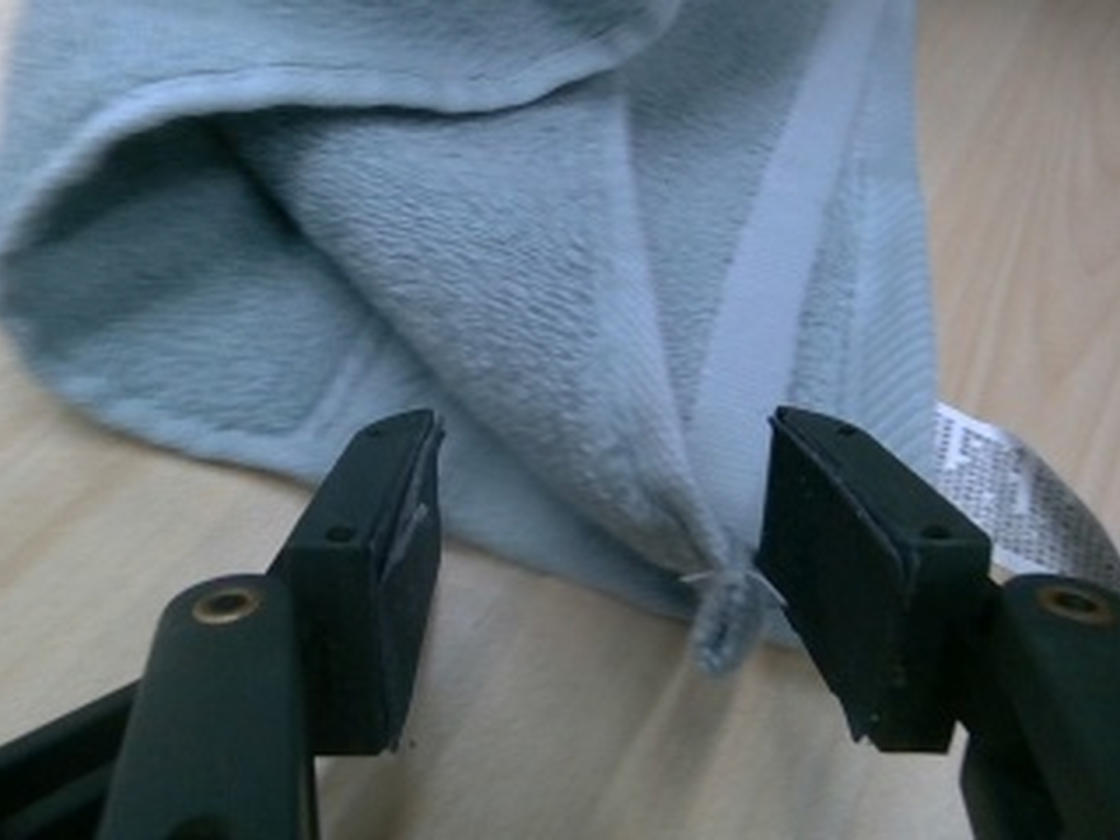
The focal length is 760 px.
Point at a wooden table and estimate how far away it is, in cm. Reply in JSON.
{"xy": [5, 540], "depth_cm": 10.9}
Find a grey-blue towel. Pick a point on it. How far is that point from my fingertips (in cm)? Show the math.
Where the fingertips would meet: pixel (597, 470), depth: about 11.4 cm
Grey-blue towel: pixel (491, 264), depth: about 9.8 cm
Forward = object depth - fingertip depth = 9.8 - 11.4 = -1.6 cm
Right of the fingertips: about -1.5 cm
Down from the fingertips: about -2.8 cm
Distance = sqrt(forward^2 + right^2 + down^2) = sqrt((-1.6)^2 + (-1.5)^2 + (-2.8)^2) = 3.6 cm
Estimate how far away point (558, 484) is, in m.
0.096
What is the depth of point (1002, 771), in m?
0.062
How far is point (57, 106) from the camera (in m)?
0.103
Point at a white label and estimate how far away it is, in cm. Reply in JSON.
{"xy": [1020, 491], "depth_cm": 12.8}
